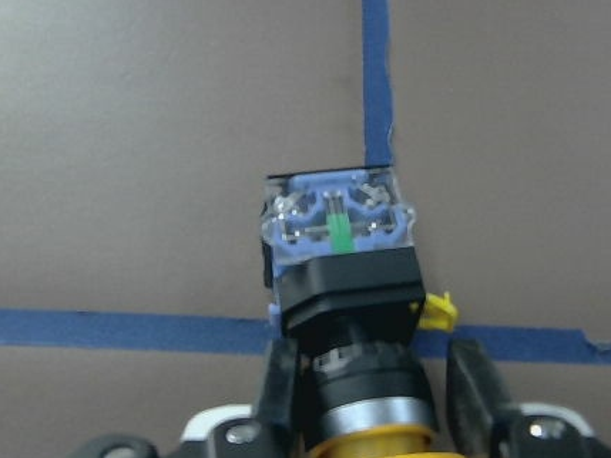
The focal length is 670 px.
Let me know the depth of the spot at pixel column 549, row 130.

0.214 m

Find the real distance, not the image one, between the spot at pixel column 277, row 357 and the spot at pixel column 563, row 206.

0.108 m

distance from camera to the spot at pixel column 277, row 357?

0.139 m

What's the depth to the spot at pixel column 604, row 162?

0.208 m

